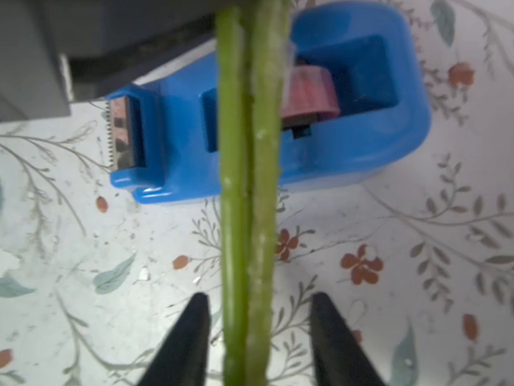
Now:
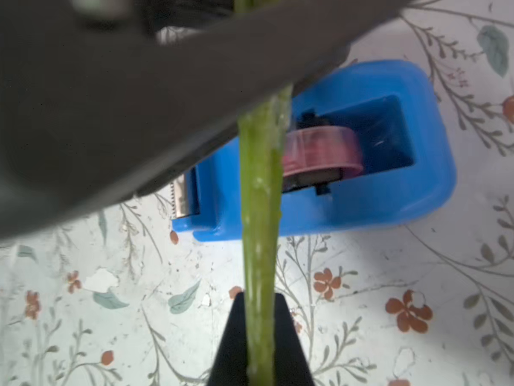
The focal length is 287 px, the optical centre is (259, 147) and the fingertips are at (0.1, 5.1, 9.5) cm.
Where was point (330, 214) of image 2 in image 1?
[304, 159]
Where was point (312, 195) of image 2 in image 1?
[288, 139]
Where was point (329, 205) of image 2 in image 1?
[304, 150]
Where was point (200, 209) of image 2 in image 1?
[146, 162]
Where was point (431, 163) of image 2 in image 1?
[411, 106]
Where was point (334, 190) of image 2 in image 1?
[314, 132]
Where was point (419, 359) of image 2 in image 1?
[369, 309]
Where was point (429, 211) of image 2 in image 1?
[405, 155]
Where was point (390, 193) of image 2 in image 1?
[370, 136]
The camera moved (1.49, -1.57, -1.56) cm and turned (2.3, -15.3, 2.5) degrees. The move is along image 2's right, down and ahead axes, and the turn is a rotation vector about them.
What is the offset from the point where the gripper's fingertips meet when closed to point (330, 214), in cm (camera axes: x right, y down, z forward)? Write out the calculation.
In image 1: (304, 159)
Lens distortion: small
Corrected for the turn = (304, 159) rotated by (-2.3, 15.3, -2.5) degrees = (389, 168)
Disparity in x = 389 - 330 = 59 px
Pixels from centre = 389 - 259 = 130 px
Depth = (focal length × move right - pixels from centre × move ahead) / disparity = (287 × 1.49 - 130 × (-1.56)) / 59 = (427.63 - (-202.8)) / 59 = 630.43 / 59 = 10.7 cm
Right of the camera ≈ 2.6 cm
Down from the camera ≈ 2.3 cm
From the fingertips = (right, down, depth) - fingertips = (2.6, 2.3, 10.7) - (0.1, 5.1, 9.5) = (2.5, -2.8, 1.2) cm
Between the fingers? no
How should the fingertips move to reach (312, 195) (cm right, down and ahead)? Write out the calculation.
In image 1: (288, 139)
Lens distortion: small
Corrected for the turn = (288, 139) rotated by (-2.3, 15.3, -2.5) degrees = (369, 147)
Disparity in x = 369 - 312 = 57 px
Pixels from centre = 369 - 259 = 110 px
Depth = (focal length × move right - pixels from centre × move ahead) / disparity = (287 × 1.49 - 110 × (-1.56)) / 57 = (427.63 - (-171.6)) / 57 = 599.23 / 57 = 10.5 cm
Right of the camera ≈ 1.9 cm
Down from the camera ≈ 1.6 cm
From the fingertips = (right, down, depth) - fingertips = (1.9, 1.6, 10.5) - (0.1, 5.1, 9.5) = (1.8, -3.5, 1.0) cm
Between the fingers? no
